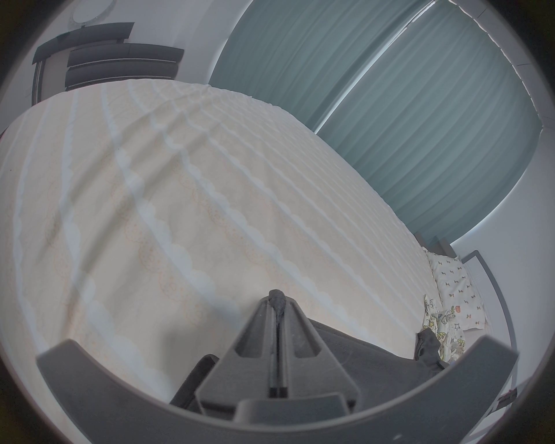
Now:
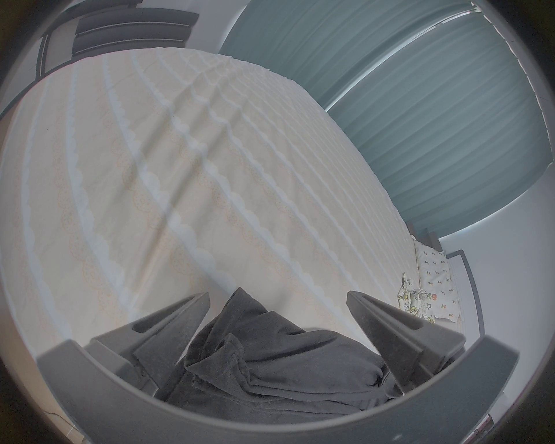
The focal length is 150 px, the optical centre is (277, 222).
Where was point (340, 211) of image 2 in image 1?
[344, 243]
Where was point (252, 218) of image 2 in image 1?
[202, 284]
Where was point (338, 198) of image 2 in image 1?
[339, 227]
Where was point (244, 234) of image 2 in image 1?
[186, 311]
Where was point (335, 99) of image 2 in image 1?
[323, 119]
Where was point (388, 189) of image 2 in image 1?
[390, 203]
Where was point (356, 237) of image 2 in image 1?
[368, 273]
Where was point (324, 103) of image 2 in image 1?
[312, 125]
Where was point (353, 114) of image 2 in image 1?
[342, 132]
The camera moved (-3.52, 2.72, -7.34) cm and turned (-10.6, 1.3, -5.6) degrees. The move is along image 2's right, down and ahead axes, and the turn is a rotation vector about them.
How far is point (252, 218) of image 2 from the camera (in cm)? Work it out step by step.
Same point in image 1: (202, 284)
Lens distortion: too large to triangulate
Depth by eye ≈ 18.7 cm
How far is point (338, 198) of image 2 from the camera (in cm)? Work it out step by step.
Same point in image 1: (339, 227)
Lens distortion: small
Without the rotation = (339, 227) rotated by (10.6, -1.3, 5.6) degrees = (336, 205)
Parallax in y = 205 - 198 = 7 px, too small to triangulate
Depth by eye ≈ 36.0 cm
